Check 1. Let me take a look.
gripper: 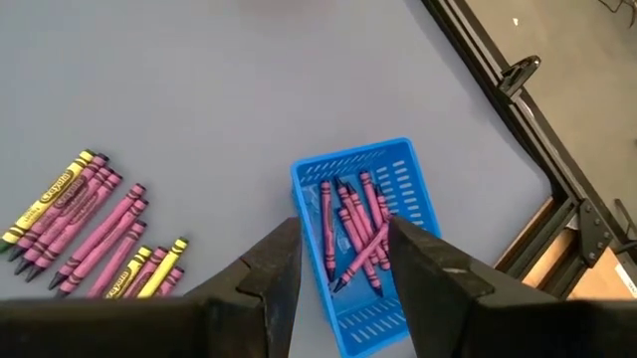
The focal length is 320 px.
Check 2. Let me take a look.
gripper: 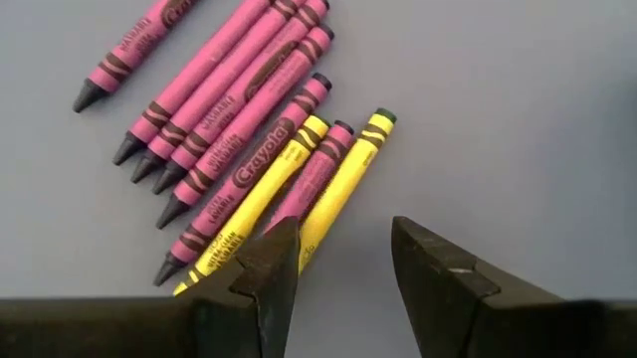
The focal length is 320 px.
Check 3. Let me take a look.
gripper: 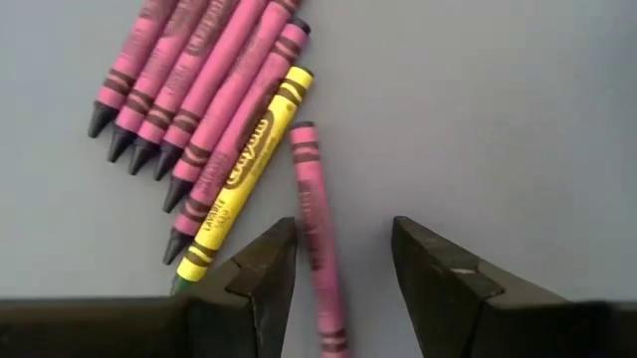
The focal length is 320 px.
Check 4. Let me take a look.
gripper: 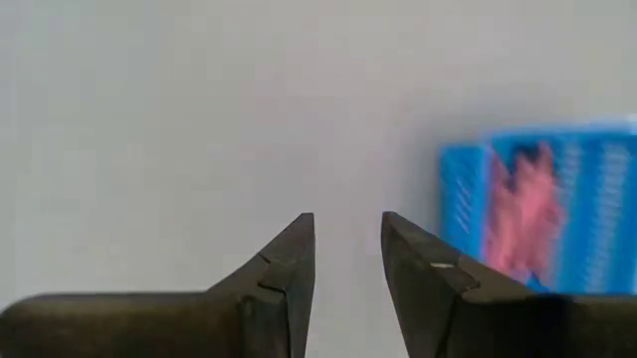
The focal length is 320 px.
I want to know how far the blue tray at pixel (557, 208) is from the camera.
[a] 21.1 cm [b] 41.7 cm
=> a
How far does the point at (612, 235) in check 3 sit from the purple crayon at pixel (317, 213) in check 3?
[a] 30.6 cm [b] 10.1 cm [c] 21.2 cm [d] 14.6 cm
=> b
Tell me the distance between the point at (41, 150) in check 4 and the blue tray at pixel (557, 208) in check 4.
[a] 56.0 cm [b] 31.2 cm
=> b
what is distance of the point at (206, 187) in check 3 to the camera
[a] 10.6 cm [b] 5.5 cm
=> a
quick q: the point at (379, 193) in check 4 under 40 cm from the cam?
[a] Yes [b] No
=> a
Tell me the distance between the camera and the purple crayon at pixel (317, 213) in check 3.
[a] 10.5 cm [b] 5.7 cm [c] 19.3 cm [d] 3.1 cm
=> a
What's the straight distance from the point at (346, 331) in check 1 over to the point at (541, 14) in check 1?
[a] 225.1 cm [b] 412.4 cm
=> a
